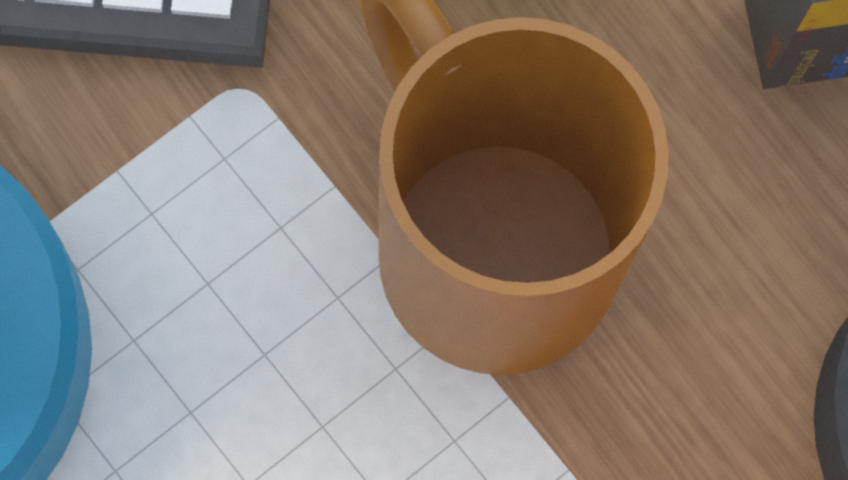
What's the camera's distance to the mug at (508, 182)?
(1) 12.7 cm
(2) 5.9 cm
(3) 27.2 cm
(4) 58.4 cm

(4) 58.4 cm

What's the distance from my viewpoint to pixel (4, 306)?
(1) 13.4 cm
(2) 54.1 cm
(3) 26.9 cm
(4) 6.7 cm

(2) 54.1 cm

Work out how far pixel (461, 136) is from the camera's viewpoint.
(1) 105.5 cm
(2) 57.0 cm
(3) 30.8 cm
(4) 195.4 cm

(2) 57.0 cm

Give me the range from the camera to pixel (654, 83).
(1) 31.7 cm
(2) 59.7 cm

(2) 59.7 cm

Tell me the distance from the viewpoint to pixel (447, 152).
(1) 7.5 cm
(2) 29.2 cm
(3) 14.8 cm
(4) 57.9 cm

(4) 57.9 cm

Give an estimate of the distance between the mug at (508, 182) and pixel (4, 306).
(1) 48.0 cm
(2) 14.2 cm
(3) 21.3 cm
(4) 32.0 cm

(2) 14.2 cm

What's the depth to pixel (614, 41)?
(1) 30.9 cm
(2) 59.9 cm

(2) 59.9 cm

